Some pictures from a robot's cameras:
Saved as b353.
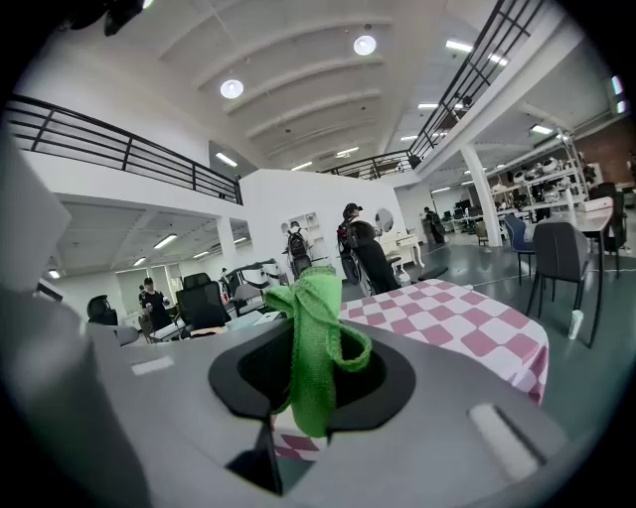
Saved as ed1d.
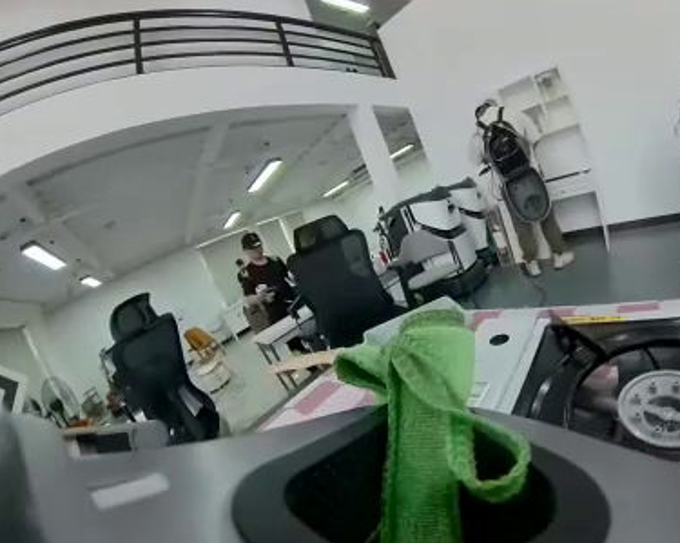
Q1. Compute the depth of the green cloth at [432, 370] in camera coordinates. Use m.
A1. Roughly 0.08m.

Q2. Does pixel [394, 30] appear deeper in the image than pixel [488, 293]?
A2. Yes.

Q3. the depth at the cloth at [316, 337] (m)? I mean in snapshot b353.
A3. Roughly 0.08m.

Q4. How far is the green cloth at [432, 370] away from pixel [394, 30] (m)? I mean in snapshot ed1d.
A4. Roughly 4.44m.

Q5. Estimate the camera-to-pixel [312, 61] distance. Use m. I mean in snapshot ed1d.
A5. Roughly 2.94m.

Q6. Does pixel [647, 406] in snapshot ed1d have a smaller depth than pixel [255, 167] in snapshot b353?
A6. Yes.

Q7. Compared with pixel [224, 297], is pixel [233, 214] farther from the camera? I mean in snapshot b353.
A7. Yes.

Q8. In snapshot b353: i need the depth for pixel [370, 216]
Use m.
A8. Roughly 3.36m.

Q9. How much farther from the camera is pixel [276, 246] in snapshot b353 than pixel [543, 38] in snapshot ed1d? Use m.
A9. 2.01m.

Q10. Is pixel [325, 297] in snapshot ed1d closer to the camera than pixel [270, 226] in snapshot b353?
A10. Yes.

